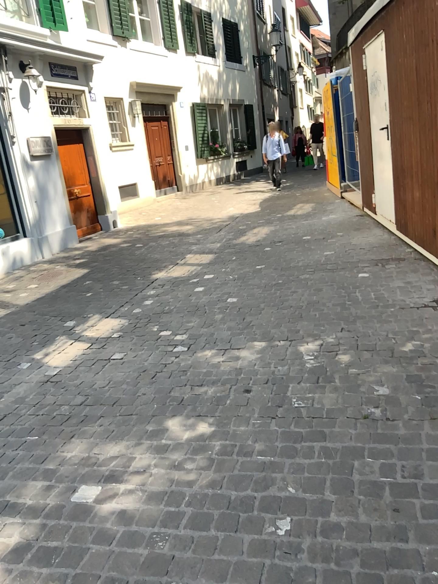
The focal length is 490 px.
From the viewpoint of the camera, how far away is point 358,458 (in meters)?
2.03

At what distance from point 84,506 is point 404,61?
4.18 meters

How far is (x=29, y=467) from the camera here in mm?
2359

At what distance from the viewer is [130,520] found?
1896 millimetres

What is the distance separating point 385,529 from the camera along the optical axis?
1671 millimetres

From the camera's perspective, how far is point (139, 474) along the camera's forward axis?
216cm

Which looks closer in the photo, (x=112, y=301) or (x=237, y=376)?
(x=237, y=376)

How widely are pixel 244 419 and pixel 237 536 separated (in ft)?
2.51

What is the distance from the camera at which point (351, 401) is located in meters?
2.46

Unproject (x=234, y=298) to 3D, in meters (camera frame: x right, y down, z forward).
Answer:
(0.14, 0.08, 4.40)

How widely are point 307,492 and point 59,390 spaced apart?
186 cm

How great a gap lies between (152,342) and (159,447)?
4.68ft

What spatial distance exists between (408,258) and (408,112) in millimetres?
1372

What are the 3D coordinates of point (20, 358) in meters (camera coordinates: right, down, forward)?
(-1.53, 0.52, 3.75)

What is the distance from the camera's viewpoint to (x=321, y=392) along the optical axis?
2594 mm

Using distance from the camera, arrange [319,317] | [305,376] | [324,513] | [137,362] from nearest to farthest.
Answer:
1. [324,513]
2. [305,376]
3. [137,362]
4. [319,317]

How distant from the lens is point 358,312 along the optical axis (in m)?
3.61

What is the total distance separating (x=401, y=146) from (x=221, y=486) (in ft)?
12.4

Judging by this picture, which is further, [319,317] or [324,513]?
[319,317]

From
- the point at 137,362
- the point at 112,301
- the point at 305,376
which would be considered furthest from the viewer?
the point at 112,301

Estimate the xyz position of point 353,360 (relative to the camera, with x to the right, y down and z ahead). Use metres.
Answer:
(0.79, 0.41, 2.88)

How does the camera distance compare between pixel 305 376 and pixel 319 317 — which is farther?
pixel 319 317

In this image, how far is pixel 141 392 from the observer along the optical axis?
294 cm
